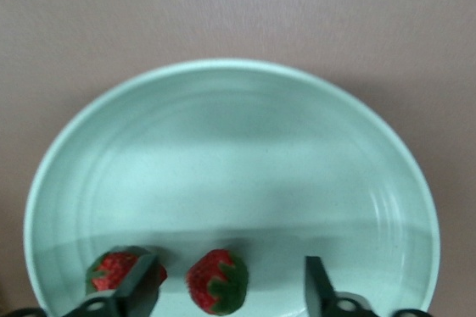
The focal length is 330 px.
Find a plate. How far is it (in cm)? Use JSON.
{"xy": [232, 108], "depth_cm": 15.8}
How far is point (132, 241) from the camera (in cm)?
17.9
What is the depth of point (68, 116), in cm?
16.7
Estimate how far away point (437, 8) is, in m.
0.149
